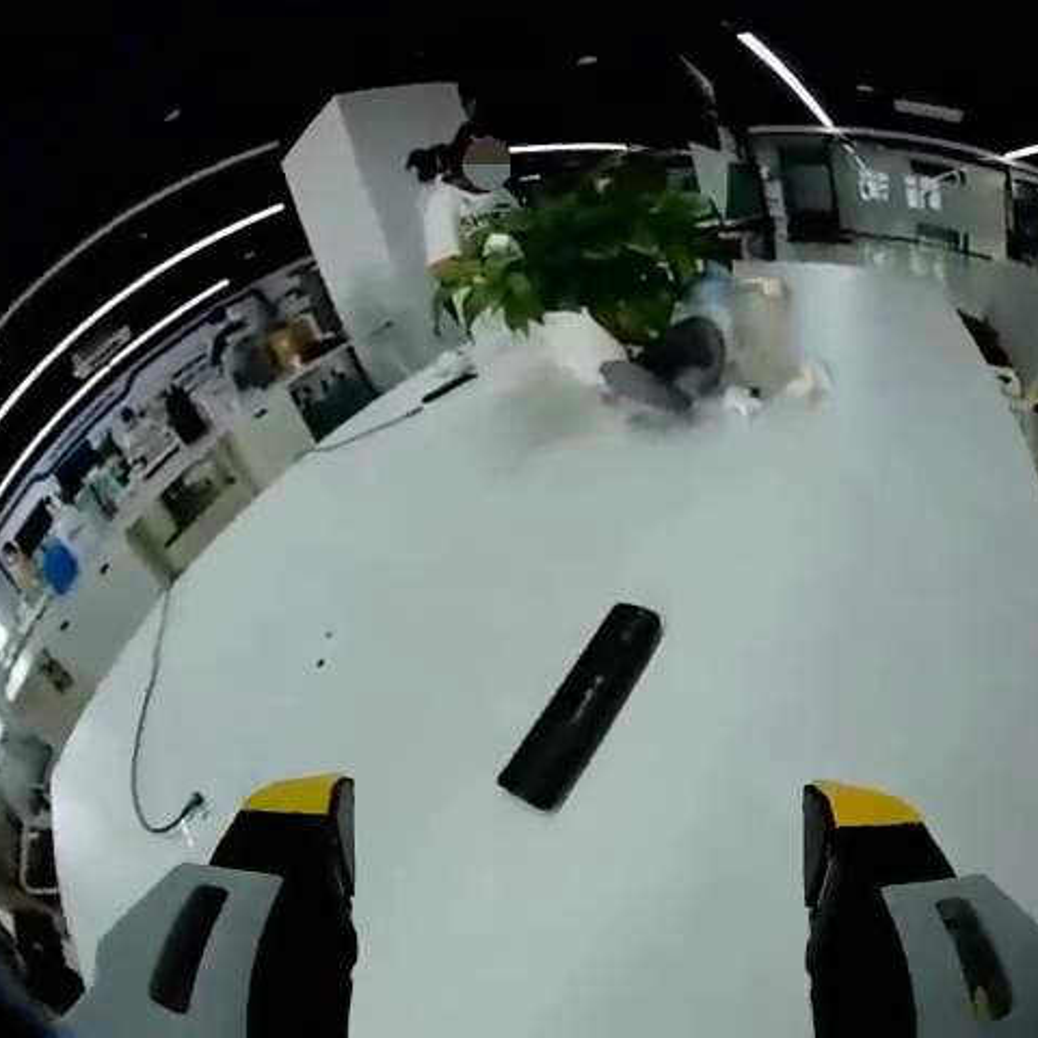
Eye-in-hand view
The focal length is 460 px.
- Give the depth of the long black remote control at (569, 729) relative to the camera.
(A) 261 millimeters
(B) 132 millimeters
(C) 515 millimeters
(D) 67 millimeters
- A
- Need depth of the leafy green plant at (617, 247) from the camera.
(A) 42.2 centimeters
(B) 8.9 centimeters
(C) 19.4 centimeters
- A
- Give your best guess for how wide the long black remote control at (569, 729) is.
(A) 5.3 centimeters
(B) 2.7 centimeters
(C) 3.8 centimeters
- C
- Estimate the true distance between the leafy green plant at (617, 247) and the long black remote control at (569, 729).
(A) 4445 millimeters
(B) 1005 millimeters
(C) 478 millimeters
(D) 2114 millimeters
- C
